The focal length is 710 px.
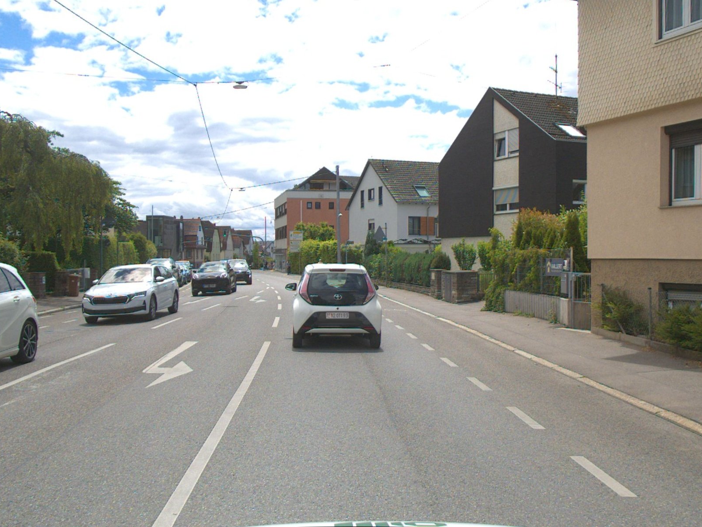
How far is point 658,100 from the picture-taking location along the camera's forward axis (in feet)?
40.8

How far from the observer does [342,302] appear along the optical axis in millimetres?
12121

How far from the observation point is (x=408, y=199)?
64.5 m

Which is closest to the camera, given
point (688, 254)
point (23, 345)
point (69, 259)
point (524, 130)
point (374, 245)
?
point (23, 345)

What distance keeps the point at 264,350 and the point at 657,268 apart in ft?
23.5

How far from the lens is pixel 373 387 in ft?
28.6

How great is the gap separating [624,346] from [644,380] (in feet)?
10.4

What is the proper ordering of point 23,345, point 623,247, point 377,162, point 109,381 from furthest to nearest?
1. point 377,162
2. point 623,247
3. point 23,345
4. point 109,381

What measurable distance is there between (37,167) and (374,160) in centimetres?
4404

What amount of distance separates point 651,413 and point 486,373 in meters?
2.88

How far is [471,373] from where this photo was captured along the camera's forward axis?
32.4 feet

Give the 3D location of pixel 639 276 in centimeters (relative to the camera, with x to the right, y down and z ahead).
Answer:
(536, 24, 1313)

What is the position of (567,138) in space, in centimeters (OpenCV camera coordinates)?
(1062, -582, 3460)

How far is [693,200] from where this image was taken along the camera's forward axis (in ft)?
40.2

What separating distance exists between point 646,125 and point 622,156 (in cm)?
73

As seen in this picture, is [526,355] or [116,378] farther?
[526,355]

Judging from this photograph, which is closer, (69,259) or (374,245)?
(69,259)

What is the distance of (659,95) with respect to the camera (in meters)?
12.4

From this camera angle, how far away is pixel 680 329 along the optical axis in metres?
10.8

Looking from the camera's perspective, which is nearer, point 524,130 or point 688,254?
point 688,254

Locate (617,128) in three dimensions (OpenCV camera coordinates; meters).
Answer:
(5.10, -2.47, 13.53)

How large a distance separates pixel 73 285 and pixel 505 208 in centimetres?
2173

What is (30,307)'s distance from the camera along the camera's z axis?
11.0 meters
